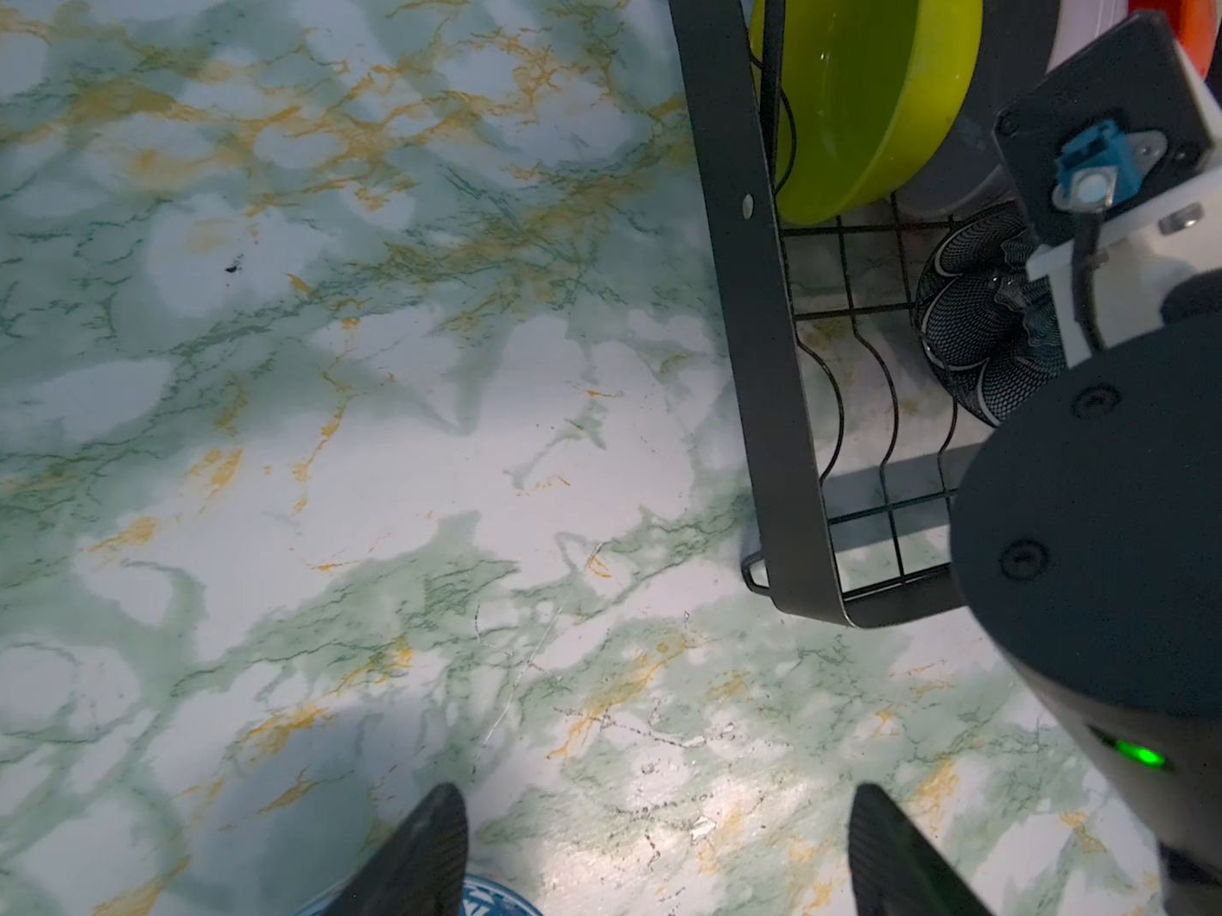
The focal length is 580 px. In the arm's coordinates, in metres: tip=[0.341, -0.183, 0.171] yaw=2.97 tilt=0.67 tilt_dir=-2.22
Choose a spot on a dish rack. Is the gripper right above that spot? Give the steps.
Dish rack: pixel (731, 113)
Where the gripper would land: (517, 661)
Error right in the image ≈ 0.070 m
Error up in the image ≈ 0.202 m
Image right, in the arm's axes = (cos(yaw), sin(yaw)) = (cos(2.97), sin(2.97)) = (-0.985, 0.171)
Image up, in the arm's axes = (-sin(yaw), cos(yaw)) = (-0.171, -0.985)
Move = error right × image right + error up × image up = 0.070 × (-0.985, 0.171) + 0.202 × (-0.171, -0.985) = (-0.103, -0.187) m
Target = tip + move = (0.341, -0.183) + (-0.103, -0.187) = (0.238, -0.370) m
Length of the move = √((-0.103)² + (-0.187)²) = 0.213 m
Lined up (within 0.02 m)? 0.213 ≥ 0.02, so no
